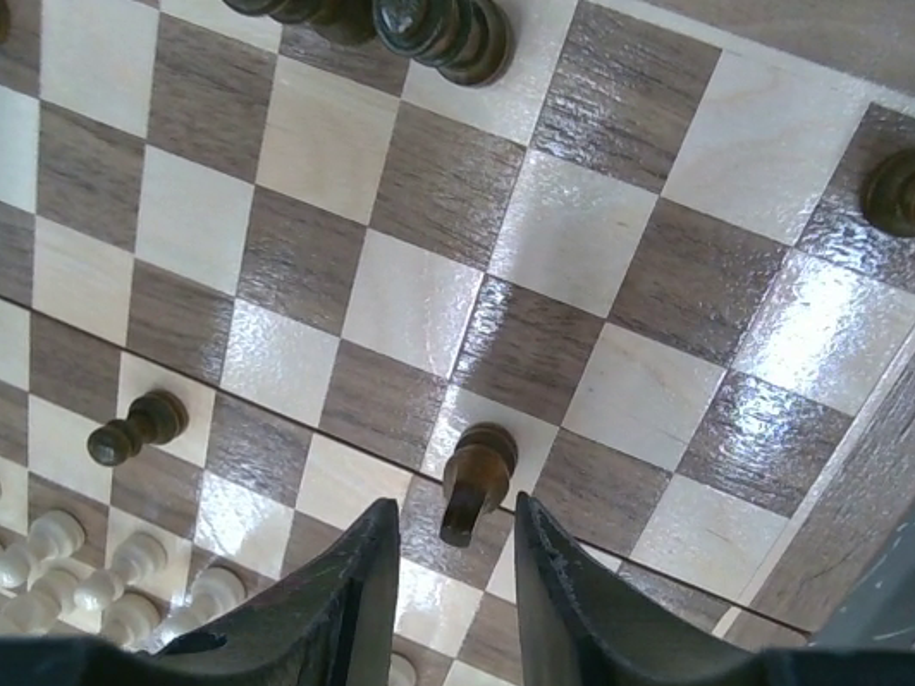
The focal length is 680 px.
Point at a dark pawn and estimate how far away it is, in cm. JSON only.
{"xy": [155, 416], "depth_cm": 18.7}
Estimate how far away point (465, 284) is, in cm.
16.3
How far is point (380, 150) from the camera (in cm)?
15.5
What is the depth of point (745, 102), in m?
0.135
